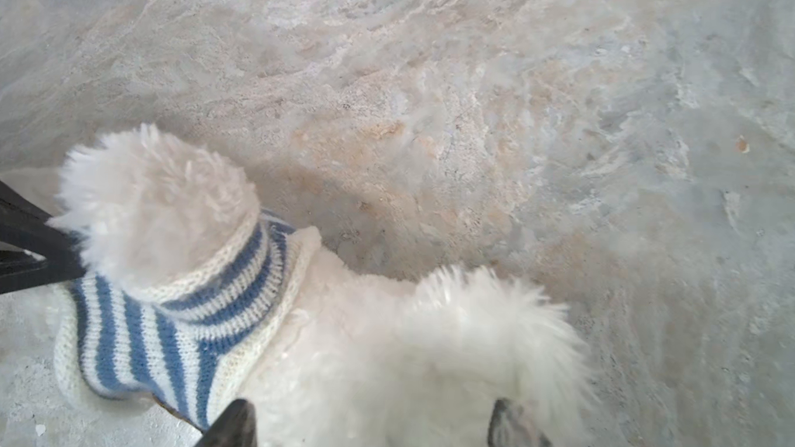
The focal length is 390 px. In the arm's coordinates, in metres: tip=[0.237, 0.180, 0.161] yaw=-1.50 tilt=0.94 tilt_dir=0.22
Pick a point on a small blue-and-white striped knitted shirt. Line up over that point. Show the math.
Small blue-and-white striped knitted shirt: pixel (157, 349)
Where the gripper would land: (413, 414)
Gap right in the image ~ -0.093 m
Gap up in the image ~ 0.024 m
Image right, in the arm's axes = (cos(yaw), sin(yaw)) = (cos(-1.50), sin(-1.50)) = (0.071, -0.997)
Image up, in the arm's axes = (-sin(yaw), cos(yaw)) = (0.997, 0.071)
Move = gap right * image right + gap up * image up = -0.093 * (0.071, -0.997) + 0.024 * (0.997, 0.071) = (0.017, 0.094) m
Goal = tip + move = (0.237, 0.180) + (0.017, 0.094) = (0.254, 0.274) m
Length of the move = sqrt(0.017**2 + 0.094**2) = 0.096 m
Lined up to begin with (within 0.02 m)? 0.096 >= 0.02, so no
